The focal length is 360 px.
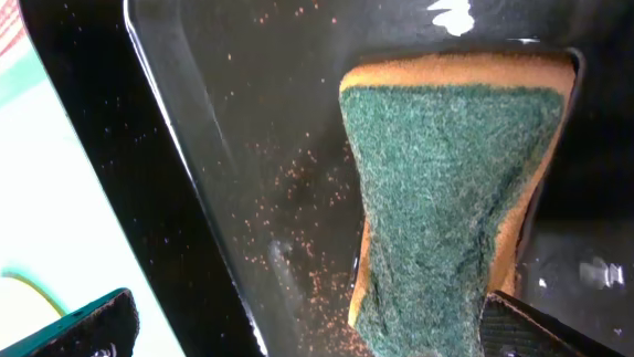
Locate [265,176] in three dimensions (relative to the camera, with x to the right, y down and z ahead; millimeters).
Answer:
(-22, -1, 150)

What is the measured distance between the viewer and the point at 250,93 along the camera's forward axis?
0.14 metres

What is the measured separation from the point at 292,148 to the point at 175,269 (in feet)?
0.26

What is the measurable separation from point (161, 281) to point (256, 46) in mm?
107

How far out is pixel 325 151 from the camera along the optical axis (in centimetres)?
13.3

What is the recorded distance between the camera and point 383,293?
0.362 ft

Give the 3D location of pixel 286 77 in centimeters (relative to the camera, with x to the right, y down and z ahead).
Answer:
(-1.1, -3.6, 12.9)

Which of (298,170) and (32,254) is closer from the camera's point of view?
(298,170)

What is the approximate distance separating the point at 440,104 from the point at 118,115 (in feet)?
0.42

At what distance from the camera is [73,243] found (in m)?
0.26

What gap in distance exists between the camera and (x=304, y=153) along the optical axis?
0.14 m

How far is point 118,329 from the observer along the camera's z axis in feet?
0.28

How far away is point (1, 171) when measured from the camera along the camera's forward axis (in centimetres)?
27.3

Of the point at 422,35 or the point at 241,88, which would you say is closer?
the point at 422,35

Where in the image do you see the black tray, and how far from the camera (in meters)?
(233, 146), 0.151 meters

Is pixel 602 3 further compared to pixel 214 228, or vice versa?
pixel 214 228

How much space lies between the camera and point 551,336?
0.07 meters

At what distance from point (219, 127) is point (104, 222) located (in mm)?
134
